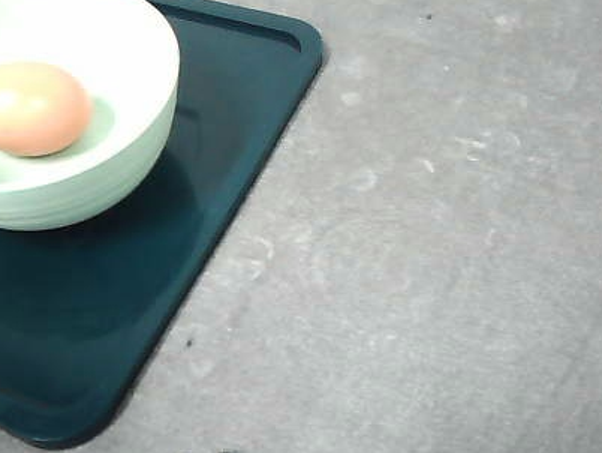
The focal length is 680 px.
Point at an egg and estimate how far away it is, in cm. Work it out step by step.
Location: (27, 107)
Edge pixels: (28, 62), (28, 155)
Size in pixels = 155 - 62 = 93 px
Actual size: about 4.4 cm
Depth = focal length * actual size / size in pixels = 680 * 4.4 / 93 = 32.2 cm
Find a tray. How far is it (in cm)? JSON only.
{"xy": [30, 327], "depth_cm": 29.2}
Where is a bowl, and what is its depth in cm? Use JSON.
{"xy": [93, 30], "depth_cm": 32.6}
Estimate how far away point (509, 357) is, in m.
0.269
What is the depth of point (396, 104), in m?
0.347
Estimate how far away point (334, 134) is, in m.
0.341
